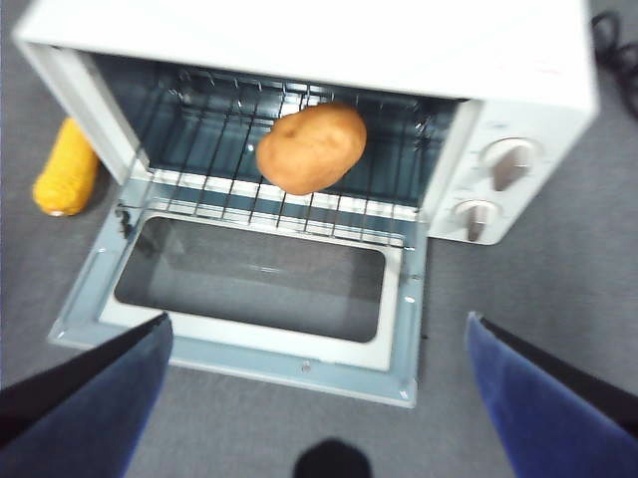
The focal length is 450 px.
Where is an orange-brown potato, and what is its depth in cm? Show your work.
Pixel: (310, 148)
Opposite edges: (258, 170), (366, 128)
Apparent size = √((366 - 258)² + (170 - 128)²) = 116 px
Actual size ≈ 9.0 cm
Depth = focal length × actual size / apparent size = 450 × 9.0 / 116 = 34.9 cm
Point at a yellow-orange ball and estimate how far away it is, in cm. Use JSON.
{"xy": [66, 169], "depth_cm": 43.2}
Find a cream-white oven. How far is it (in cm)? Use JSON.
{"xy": [300, 41], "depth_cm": 28.0}
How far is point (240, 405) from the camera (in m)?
0.376
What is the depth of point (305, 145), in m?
0.332
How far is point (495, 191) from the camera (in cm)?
34.2
